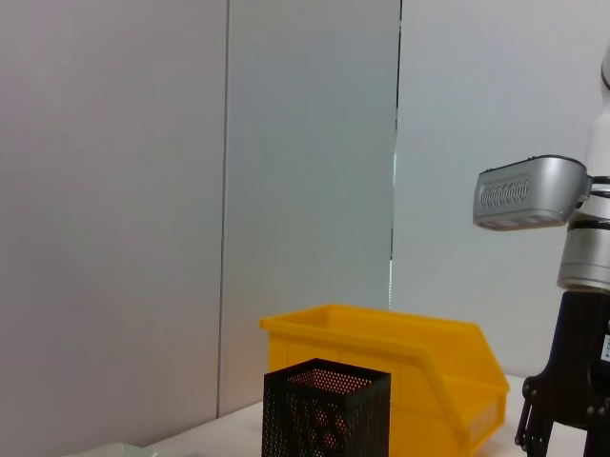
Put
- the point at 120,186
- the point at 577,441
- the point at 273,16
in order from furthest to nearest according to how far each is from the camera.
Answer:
the point at 273,16 > the point at 577,441 > the point at 120,186

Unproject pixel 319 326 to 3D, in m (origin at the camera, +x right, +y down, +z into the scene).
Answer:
(0.025, 0.111, 0.677)

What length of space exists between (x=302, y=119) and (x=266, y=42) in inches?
4.44

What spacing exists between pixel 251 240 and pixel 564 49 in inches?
21.29

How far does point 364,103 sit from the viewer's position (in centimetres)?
90.0

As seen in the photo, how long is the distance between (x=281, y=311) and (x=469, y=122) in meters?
0.438

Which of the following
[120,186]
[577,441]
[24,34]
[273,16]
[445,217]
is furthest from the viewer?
[445,217]

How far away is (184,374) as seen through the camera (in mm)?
613

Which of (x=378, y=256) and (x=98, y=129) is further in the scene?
(x=378, y=256)

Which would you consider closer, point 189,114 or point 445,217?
point 189,114

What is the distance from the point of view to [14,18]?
1.481 feet

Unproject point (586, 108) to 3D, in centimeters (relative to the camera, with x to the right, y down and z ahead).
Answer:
(40.6, -17.4, 82.9)

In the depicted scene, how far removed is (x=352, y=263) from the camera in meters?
0.888

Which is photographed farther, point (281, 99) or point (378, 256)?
point (378, 256)

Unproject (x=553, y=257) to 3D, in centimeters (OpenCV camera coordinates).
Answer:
(37.1, 3.9, 85.5)

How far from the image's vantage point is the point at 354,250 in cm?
89.2

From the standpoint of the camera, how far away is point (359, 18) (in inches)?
34.72

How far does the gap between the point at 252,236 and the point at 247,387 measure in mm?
180

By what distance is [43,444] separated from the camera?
48.8cm

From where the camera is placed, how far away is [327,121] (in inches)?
32.17

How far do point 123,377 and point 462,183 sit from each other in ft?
1.993

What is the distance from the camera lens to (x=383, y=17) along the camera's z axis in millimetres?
942

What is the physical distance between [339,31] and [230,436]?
56.6 cm
